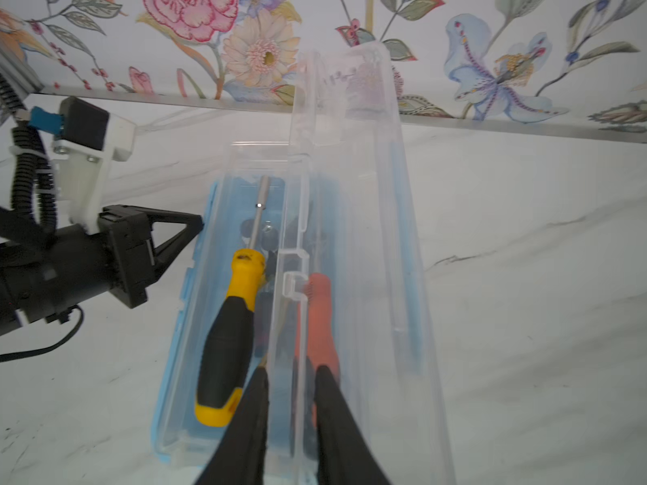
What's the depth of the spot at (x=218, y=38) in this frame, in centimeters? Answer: 41 cm.
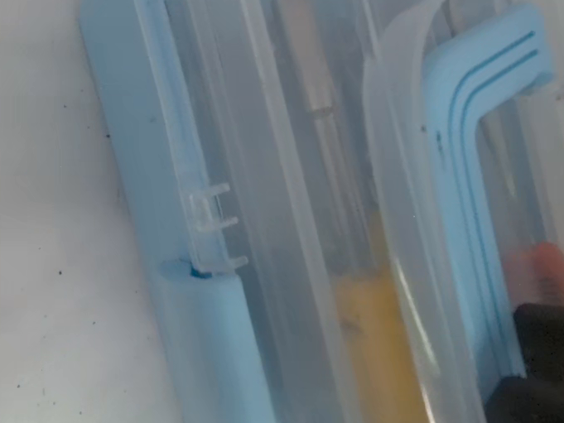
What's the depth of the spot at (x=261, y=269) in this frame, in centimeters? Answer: 15 cm.
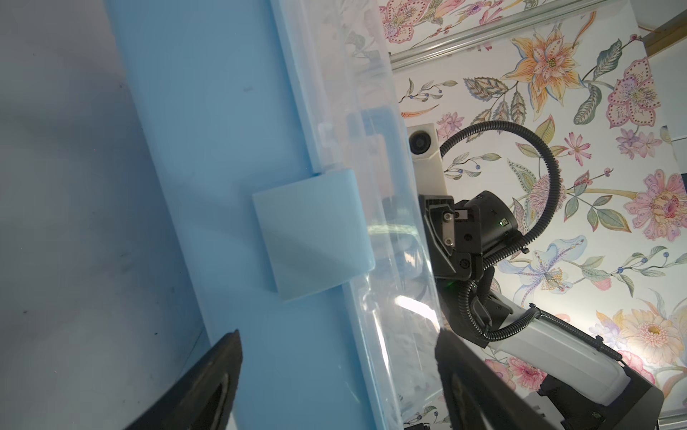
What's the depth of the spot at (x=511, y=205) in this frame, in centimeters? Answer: 67 cm.
